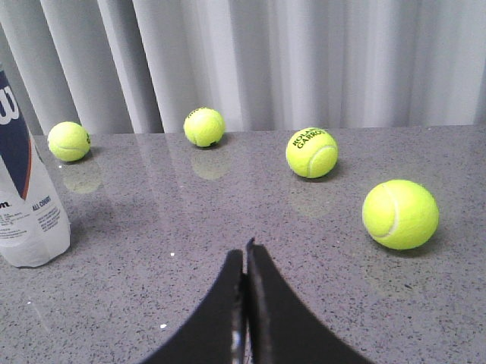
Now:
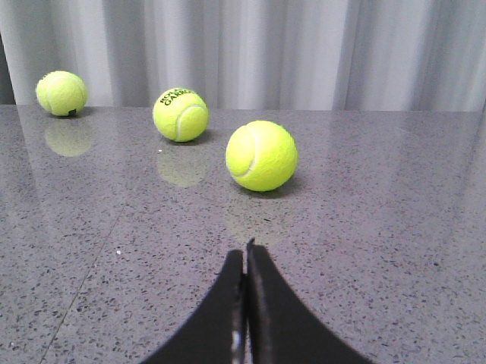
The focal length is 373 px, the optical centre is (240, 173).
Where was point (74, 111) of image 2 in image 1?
[215, 142]
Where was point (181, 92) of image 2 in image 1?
[312, 134]
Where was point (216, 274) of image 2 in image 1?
[363, 350]
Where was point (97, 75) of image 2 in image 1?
[230, 103]
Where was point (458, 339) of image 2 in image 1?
out of view
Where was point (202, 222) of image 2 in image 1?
[343, 284]
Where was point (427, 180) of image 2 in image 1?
out of view
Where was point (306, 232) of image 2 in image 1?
[450, 306]
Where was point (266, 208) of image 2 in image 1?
[405, 271]
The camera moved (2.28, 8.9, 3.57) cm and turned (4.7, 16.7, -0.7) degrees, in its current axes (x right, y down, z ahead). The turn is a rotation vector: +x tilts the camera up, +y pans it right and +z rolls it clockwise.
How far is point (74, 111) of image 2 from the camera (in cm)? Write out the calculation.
Match in image 1: (215, 142)
Lens distortion: small
With the camera's turn undone = (215, 142) rotated by (-4.7, -16.7, 0.7) degrees = (101, 171)
Shift in y = 171 - 111 = 60 px
Pixels from centre = 171 - 173 = -2 px
Depth = (focal length × move down - pixels from centre × move ahead) / shift = (373 × 8.9 - (-2) × 3.57) / 60 = (3319.7 - (-7.14)) / 60 = 3326.84 / 60 = 55.4 cm
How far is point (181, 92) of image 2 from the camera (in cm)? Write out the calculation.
Match in image 1: (312, 134)
Lens distortion: small
With the camera's turn undone = (312, 134) rotated by (-4.7, -16.7, 0.7) degrees = (202, 165)
Shift in y = 165 - 92 = 73 px
Pixels from centre = 165 - 173 = -8 px
Depth = (focal length × move down - pixels from centre × move ahead) / shift = (373 × 8.9 - (-8) × 3.57) / 73 = (3319.7 - (-28.56)) / 73 = 3348.26 / 73 = 45.9 cm
